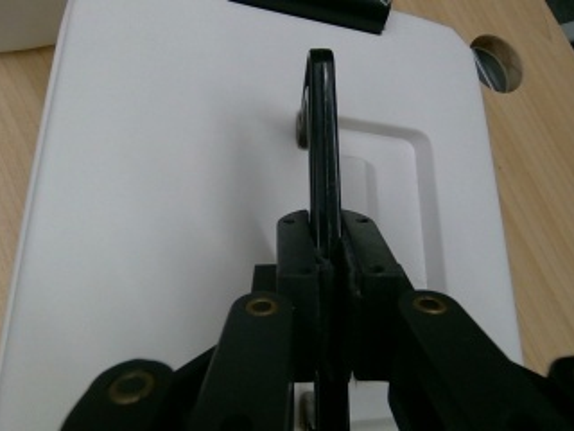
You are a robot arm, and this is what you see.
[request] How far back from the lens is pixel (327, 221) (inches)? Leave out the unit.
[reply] 3.7
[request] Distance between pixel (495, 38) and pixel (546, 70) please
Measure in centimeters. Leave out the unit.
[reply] 5.0
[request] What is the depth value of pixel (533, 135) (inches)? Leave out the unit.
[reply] 11.6
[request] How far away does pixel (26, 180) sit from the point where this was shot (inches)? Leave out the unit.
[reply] 7.8
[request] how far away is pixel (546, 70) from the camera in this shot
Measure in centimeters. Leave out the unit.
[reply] 31.4
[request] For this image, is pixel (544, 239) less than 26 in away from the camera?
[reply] yes
